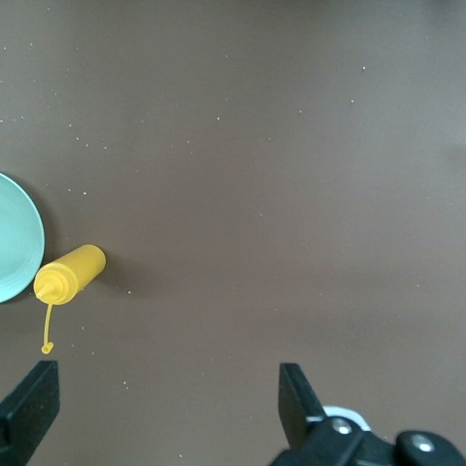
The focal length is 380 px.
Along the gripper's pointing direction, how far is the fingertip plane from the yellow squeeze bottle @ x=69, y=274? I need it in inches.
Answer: 9.7 inches
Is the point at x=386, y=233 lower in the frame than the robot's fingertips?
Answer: no
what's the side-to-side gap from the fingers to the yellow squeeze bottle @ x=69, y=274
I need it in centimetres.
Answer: 12.7 centimetres to the left
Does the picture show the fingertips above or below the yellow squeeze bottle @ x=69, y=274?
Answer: below
